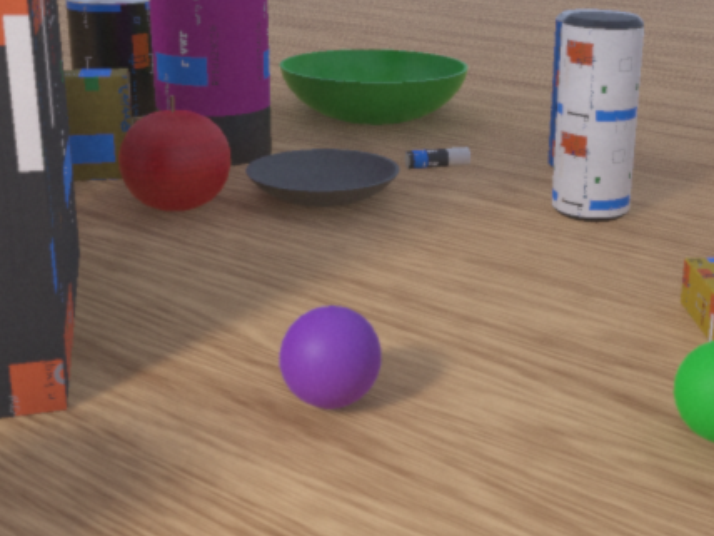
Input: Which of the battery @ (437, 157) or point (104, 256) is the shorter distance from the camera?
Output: Point (104, 256)
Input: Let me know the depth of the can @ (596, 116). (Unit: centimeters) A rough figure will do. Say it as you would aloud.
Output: Sixty-two centimetres
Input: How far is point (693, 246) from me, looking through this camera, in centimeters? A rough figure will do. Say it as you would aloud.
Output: Sixty-one centimetres
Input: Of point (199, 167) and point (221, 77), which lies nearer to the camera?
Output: Point (199, 167)
